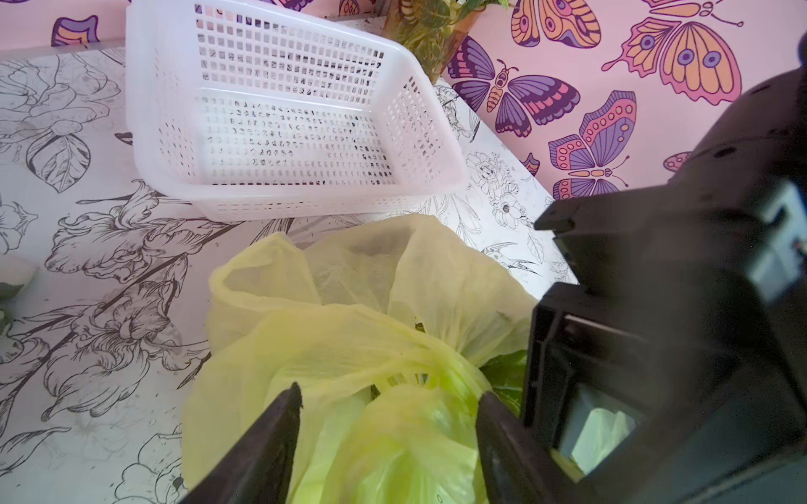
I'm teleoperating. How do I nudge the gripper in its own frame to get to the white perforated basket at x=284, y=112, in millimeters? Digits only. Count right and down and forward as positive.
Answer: [-158, -64, 400]
